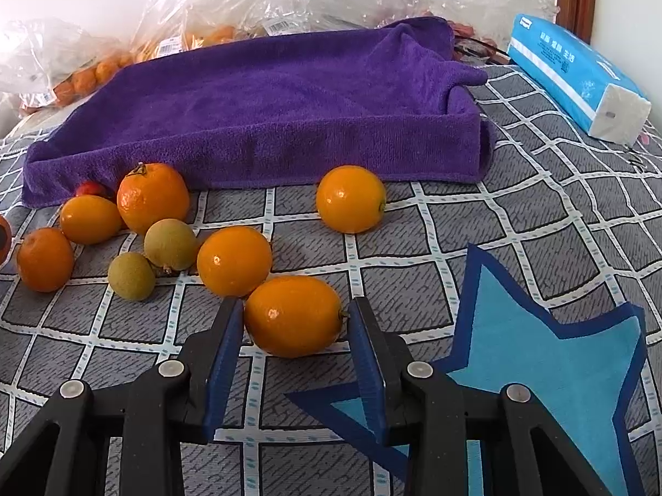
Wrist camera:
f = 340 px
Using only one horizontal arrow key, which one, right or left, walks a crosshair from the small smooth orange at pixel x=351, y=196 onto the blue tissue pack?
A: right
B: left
A
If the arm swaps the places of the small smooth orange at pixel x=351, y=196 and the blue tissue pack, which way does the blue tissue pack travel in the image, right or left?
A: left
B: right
A
